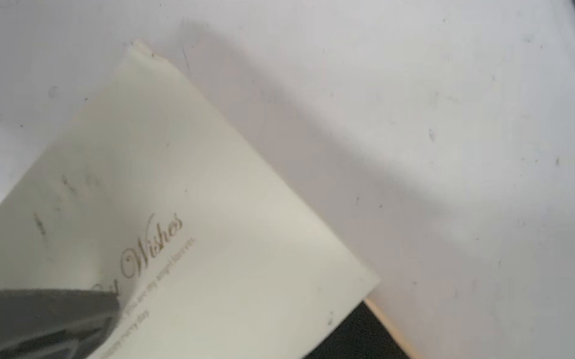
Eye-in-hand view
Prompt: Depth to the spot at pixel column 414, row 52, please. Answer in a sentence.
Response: The spot at pixel column 414, row 52 sits about 15 centimeters away.

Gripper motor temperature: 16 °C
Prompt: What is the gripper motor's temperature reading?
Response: The gripper motor temperature is 16 °C.

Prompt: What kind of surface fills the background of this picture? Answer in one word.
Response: Tabletop

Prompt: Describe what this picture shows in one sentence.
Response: A dark gripper finger is next to a cream paper or card item printed with the word "Wishes", above a scuffed white surface, with a black object with a tan edge partly visible at the bottom.

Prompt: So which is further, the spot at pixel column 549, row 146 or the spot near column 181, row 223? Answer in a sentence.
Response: The spot at pixel column 549, row 146 is further.

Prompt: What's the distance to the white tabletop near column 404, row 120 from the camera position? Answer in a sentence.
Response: That's 15 centimeters.

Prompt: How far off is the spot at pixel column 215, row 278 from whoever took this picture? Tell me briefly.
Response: Estimated at 11 centimeters.

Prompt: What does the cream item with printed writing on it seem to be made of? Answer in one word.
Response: Paper

